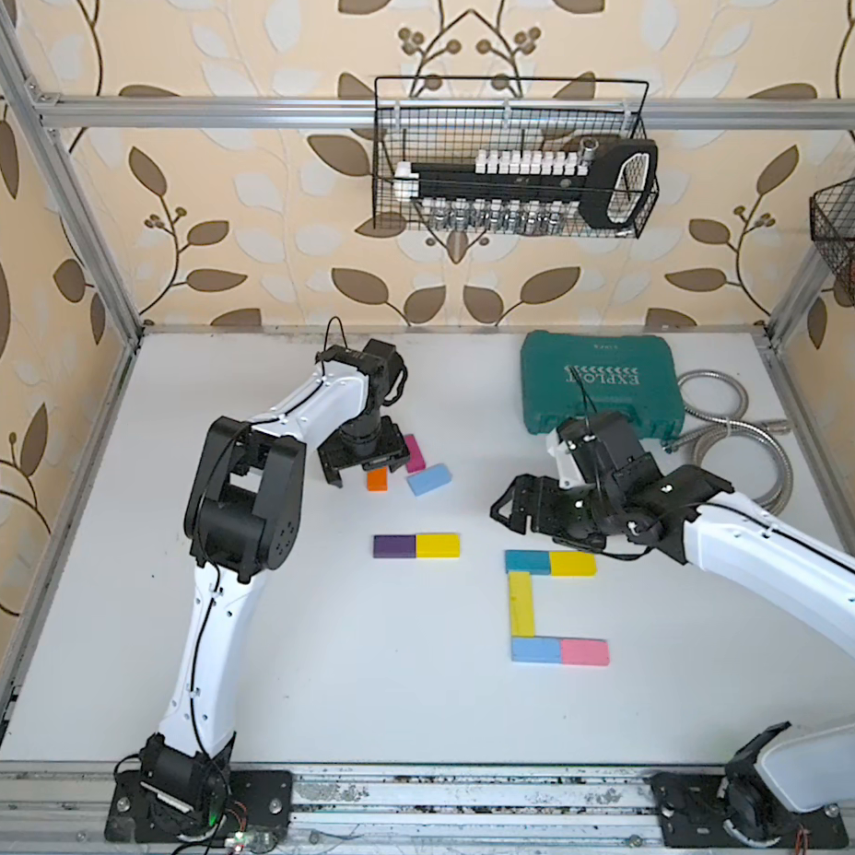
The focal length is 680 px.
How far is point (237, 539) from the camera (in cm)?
61.7
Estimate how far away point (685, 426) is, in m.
1.060
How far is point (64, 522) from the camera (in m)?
1.042
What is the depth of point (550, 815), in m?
0.753
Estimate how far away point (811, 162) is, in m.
1.011
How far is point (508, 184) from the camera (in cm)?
84.5
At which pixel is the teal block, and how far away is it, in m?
(514, 562), 0.942 m
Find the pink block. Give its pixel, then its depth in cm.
(576, 651), 85.2 cm
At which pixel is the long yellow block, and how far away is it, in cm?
(522, 583), 91.9 cm
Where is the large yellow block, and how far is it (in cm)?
(440, 544), 95.0 cm
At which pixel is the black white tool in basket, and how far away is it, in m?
(613, 182), 0.854 m
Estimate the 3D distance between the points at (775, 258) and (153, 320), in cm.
110.5
